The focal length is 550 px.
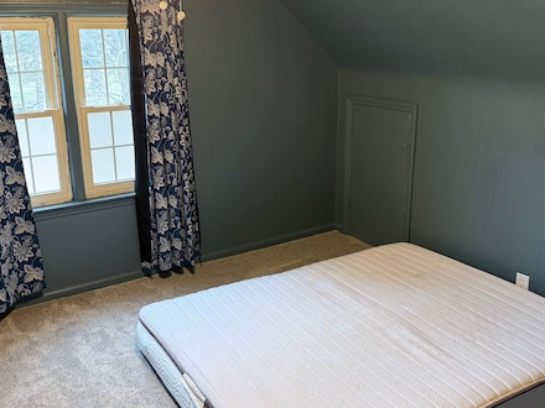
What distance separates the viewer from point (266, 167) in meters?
4.34

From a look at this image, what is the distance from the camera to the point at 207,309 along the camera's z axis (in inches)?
115

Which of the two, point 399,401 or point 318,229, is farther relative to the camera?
point 318,229

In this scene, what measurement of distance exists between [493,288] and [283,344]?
1.29 metres

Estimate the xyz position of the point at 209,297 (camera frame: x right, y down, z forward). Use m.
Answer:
(-0.35, 0.52, 3.06)

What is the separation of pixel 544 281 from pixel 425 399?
4.68ft

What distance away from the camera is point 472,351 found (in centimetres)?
257

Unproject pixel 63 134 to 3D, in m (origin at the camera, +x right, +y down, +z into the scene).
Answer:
(-1.36, -0.46, 3.52)

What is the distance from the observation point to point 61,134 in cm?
351

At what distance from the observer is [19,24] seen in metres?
3.21

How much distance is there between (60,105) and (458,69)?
2.51m

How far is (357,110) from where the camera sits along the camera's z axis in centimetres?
440

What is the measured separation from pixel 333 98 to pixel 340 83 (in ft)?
0.42

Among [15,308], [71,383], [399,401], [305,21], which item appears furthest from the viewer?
[305,21]

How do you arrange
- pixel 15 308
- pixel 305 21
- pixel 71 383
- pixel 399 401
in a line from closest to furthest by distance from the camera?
pixel 399 401, pixel 71 383, pixel 15 308, pixel 305 21

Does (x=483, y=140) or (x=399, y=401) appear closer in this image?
(x=399, y=401)

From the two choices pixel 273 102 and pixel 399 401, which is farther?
pixel 273 102

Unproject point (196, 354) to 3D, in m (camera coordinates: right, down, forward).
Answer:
(-0.35, 0.69, 2.54)

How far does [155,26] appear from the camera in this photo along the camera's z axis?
3473mm

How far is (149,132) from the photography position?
3565 millimetres

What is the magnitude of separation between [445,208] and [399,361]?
1602 mm

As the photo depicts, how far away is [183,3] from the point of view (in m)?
3.65

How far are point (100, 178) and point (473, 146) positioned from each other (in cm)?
245
